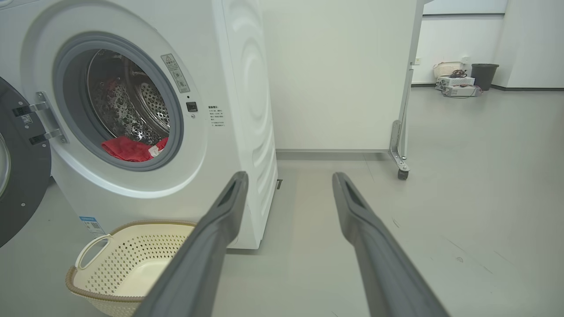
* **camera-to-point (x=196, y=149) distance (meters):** 0.515
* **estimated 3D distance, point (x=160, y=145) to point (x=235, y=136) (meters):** 0.240
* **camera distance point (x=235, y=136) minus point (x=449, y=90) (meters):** -1.681
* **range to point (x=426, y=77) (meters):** 2.439
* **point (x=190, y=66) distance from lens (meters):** 0.409
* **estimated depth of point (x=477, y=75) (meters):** 2.082
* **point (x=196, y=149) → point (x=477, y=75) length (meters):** 2.827
